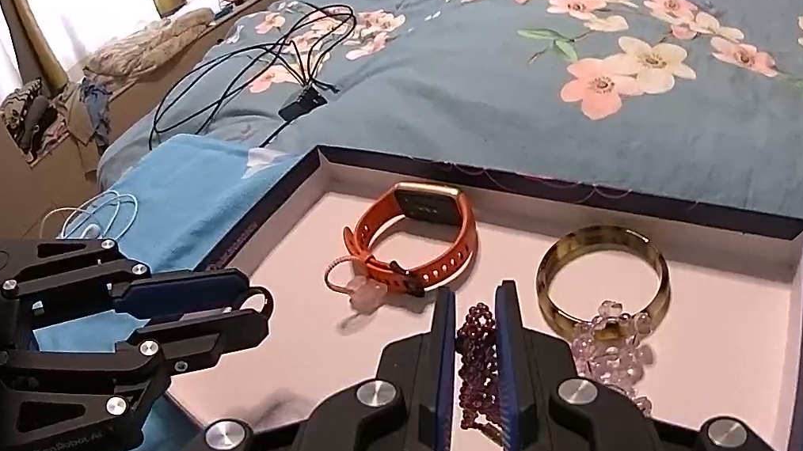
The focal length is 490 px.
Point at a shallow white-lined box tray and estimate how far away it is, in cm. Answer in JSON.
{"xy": [735, 342], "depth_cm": 17.9}
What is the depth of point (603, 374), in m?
0.18
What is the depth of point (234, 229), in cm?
26.9
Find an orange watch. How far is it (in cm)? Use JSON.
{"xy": [431, 202], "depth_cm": 26.5}
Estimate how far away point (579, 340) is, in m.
0.19
